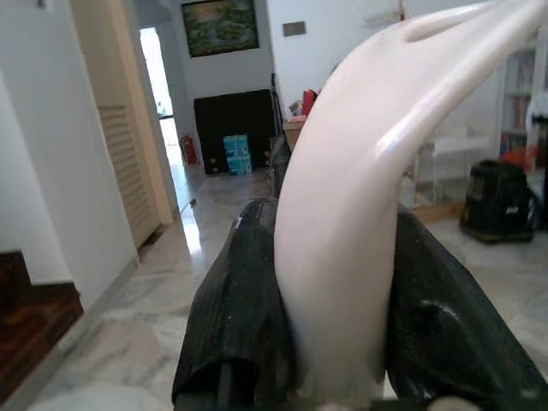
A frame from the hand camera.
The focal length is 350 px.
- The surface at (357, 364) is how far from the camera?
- 0.063 m
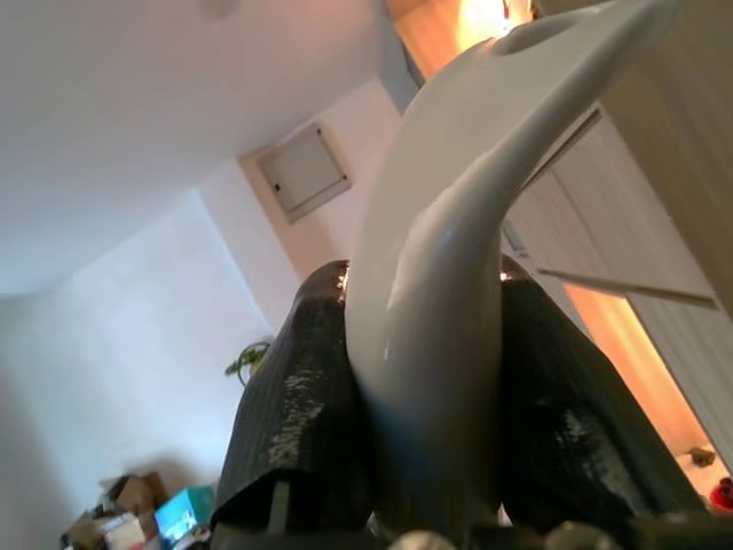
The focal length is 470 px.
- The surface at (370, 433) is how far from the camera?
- 0.064 m
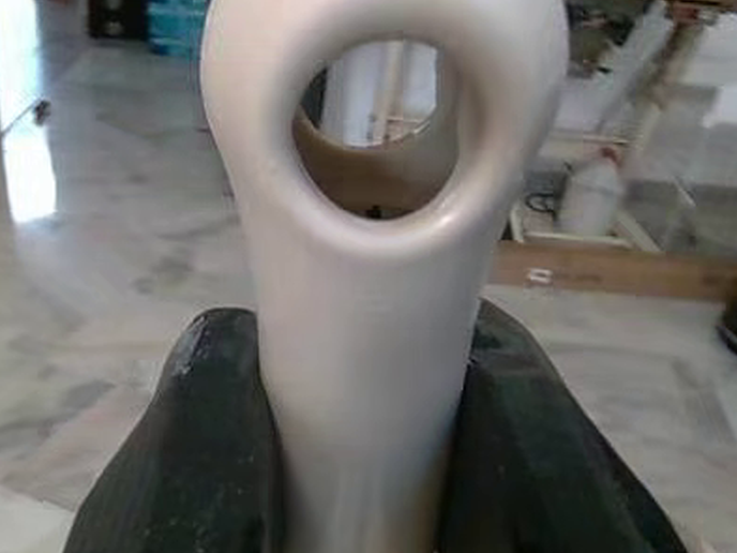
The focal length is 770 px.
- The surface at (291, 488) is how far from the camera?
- 0.078 m
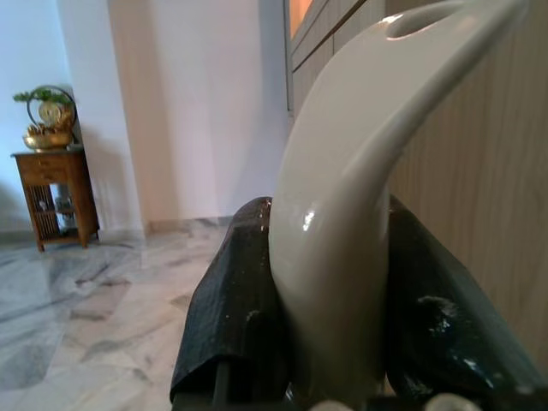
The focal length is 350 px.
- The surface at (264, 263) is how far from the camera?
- 0.066 m
